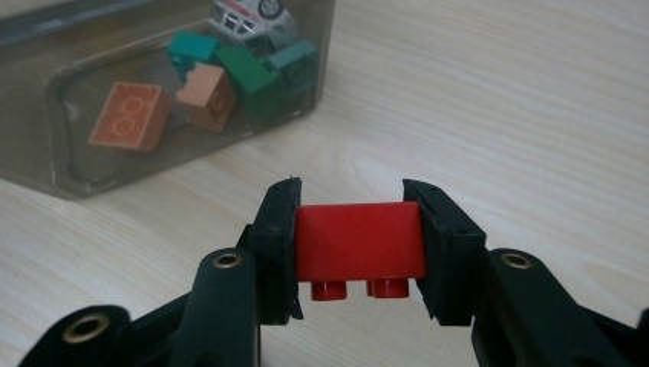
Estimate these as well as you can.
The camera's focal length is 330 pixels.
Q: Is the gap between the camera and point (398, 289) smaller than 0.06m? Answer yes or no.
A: No
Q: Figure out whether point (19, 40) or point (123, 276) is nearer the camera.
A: Point (19, 40) is closest.
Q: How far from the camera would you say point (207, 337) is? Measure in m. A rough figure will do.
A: 0.05m or so.
